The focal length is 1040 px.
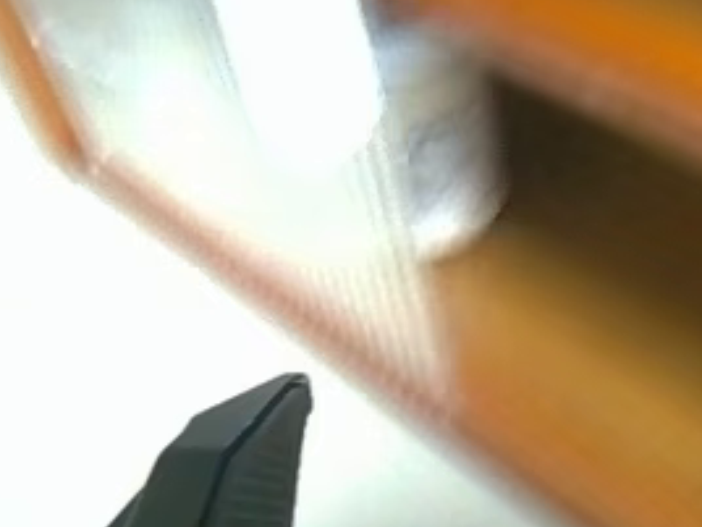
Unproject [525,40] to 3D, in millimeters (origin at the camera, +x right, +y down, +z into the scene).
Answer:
(36, -45, 211)

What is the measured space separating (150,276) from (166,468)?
0.366m

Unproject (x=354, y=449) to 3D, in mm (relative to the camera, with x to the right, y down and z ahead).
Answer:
(2, 62, 347)

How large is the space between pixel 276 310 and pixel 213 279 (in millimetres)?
42

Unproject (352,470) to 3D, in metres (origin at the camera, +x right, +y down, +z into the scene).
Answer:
(0.001, 0.068, 0.340)

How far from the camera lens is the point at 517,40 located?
214 millimetres

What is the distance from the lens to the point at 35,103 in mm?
476

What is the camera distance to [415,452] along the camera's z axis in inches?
13.31

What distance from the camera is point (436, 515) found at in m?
0.317

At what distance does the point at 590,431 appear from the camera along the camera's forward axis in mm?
309

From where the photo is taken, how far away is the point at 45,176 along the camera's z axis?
0.522 meters

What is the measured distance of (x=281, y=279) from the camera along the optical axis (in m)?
0.394

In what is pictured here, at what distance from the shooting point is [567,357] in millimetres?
334

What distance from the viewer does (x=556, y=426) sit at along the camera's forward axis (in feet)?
1.033
